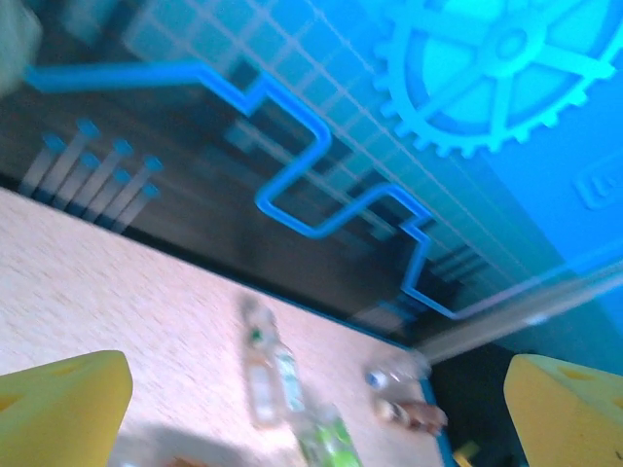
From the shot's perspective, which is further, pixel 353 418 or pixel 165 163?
pixel 353 418

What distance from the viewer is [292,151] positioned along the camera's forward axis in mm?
457

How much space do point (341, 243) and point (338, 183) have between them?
0.131 m

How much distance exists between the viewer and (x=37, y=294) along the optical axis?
392mm

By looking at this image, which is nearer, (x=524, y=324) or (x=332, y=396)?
(x=332, y=396)

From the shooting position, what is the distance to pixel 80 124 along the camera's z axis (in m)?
0.392

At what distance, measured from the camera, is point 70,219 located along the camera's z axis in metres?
0.464

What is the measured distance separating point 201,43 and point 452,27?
24.3cm

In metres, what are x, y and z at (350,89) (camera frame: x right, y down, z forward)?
(0.042, -0.153, 0.406)

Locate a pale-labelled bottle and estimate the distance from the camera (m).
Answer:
[264,365], 0.534 m

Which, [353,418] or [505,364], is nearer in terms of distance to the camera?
[353,418]

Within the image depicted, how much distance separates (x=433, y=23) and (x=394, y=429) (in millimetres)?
683

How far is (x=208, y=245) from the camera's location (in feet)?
1.857

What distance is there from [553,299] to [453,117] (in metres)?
0.575

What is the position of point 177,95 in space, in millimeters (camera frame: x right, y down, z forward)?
(-136, -140, 384)

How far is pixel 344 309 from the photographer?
77.4 centimetres

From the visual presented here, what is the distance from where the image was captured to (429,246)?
0.645 metres

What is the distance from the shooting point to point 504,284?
780mm
